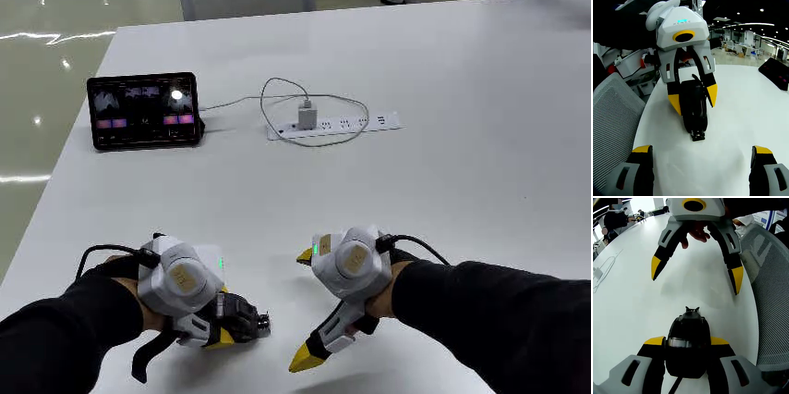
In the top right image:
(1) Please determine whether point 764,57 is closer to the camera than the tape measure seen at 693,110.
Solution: No
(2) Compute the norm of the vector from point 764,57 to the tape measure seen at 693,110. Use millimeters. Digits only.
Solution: 5175
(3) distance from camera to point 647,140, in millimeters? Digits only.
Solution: 159
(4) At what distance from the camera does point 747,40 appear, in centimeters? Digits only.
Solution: 331.4
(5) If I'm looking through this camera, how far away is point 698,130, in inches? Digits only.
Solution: 6.1
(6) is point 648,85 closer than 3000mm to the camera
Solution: Yes
